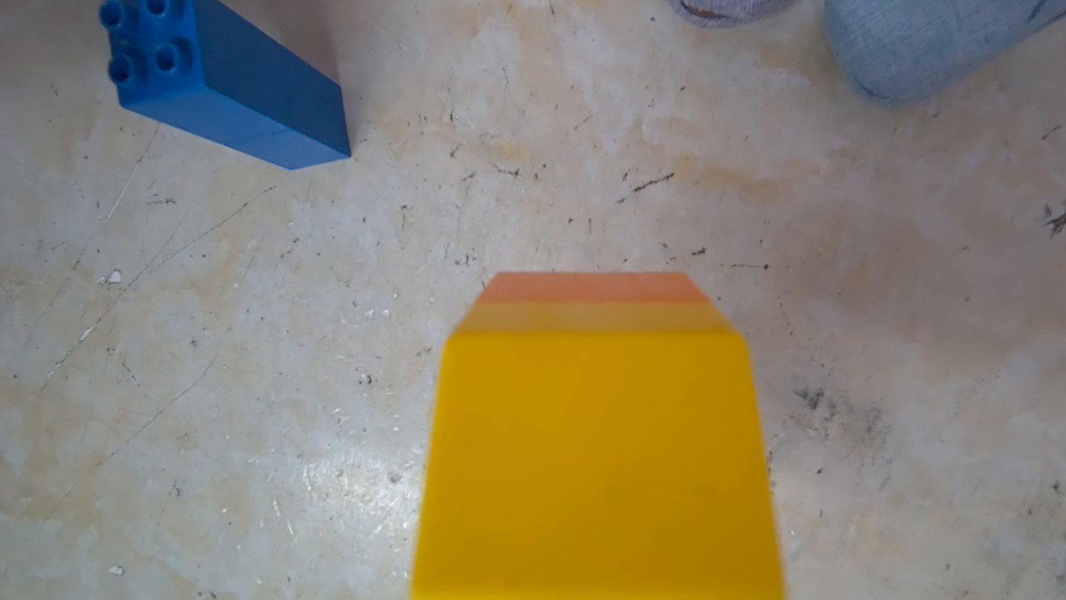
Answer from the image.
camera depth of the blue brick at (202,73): 15.3 cm
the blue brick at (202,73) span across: 4.3 cm
